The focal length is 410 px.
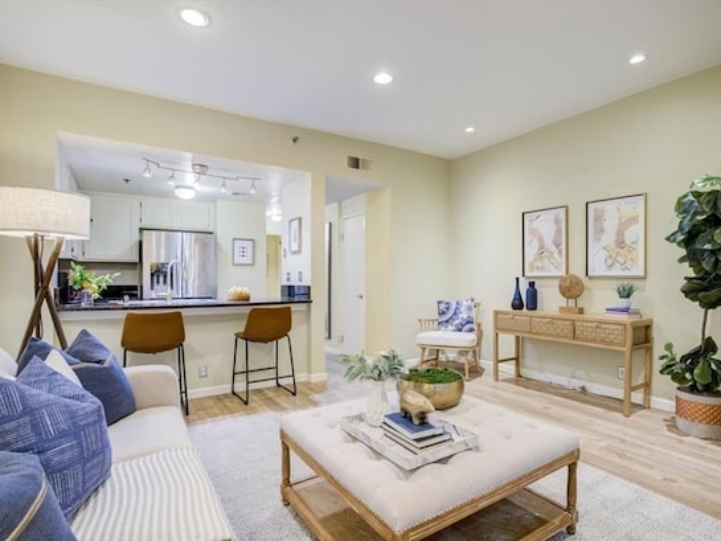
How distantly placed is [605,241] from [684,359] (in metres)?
1.28

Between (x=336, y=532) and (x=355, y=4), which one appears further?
(x=355, y=4)

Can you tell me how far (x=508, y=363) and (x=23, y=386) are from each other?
453cm

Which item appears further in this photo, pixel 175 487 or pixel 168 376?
pixel 168 376

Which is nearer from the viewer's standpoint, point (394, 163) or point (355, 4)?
point (355, 4)

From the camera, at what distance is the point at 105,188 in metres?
5.77

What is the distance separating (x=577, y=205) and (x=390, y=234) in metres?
2.14

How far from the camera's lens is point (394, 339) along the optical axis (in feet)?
17.0

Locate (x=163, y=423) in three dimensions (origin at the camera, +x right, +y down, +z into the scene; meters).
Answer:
(-0.97, 0.76, 2.07)

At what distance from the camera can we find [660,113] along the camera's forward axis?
3.37 metres

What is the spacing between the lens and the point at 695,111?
316 centimetres

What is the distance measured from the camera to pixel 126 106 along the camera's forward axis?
3604mm

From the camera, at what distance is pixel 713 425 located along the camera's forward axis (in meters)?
2.73

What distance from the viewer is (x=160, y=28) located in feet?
8.87

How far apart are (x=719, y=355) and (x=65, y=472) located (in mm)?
4059

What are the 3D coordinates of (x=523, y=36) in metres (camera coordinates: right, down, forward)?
(1.10, -1.58, 2.69)

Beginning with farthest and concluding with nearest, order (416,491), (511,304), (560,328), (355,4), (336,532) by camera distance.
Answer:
1. (511,304)
2. (560,328)
3. (355,4)
4. (336,532)
5. (416,491)

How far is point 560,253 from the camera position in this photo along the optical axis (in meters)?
4.18

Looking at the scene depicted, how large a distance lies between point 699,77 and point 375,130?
2903 millimetres

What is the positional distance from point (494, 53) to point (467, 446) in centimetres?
266

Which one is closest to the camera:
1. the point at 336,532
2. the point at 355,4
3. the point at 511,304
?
the point at 336,532

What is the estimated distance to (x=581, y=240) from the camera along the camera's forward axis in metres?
4.01

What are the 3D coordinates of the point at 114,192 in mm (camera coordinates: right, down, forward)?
(-3473, -1108, 5986)
